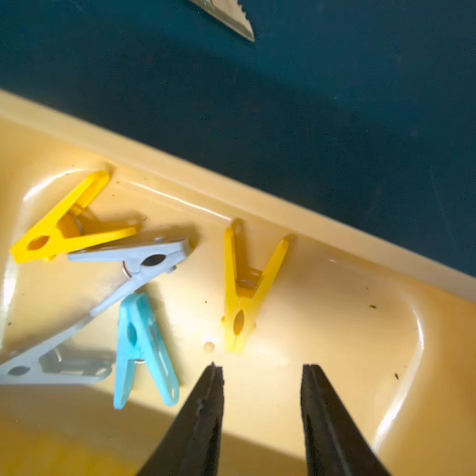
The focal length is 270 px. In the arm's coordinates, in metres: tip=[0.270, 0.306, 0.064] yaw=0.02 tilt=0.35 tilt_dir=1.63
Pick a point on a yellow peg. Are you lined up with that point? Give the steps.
Yellow peg: pixel (243, 305)
Spot straight below the gripper: (259, 329)
Gap right in the image ≈ -0.008 m
Gap up in the image ≈ 0.015 m
Image right, in the arm's axes = (cos(yaw), sin(yaw)) = (cos(0.02), sin(0.02)) = (1.000, 0.020)
Image up, in the arm's axes = (-sin(yaw), cos(yaw)) = (-0.020, 1.000)
Move = gap right × image right + gap up × image up = -0.008 × (1.000, 0.020) + 0.015 × (-0.020, 1.000) = (-0.008, 0.015) m
Goal = tip + move = (0.270, 0.306) + (-0.008, 0.015) = (0.262, 0.321) m
Distance to move = √((-0.008)² + 0.015²) = 0.017 m
Lined up (within 0.02 m)? 0.017 < 0.02, so yes
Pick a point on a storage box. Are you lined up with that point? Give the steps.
Storage box: pixel (465, 391)
Spot straight below the gripper: (259, 329)
Gap right in the image ≈ 0.095 m
Gap up in the image ≈ -0.019 m
Image right, in the arm's axes = (cos(yaw), sin(yaw)) = (cos(0.02), sin(0.02)) = (1.000, 0.020)
Image up, in the arm's axes = (-sin(yaw), cos(yaw)) = (-0.020, 1.000)
Move = gap right × image right + gap up × image up = 0.095 × (1.000, 0.020) + (-0.019) × (-0.020, 1.000) = (0.095, -0.017) m
Goal = tip + move = (0.270, 0.306) + (0.095, -0.017) = (0.365, 0.289) m
Distance to move = √(0.095² + (-0.017)²) = 0.097 m
Lined up (within 0.02 m)? 0.097 ≥ 0.02, so no
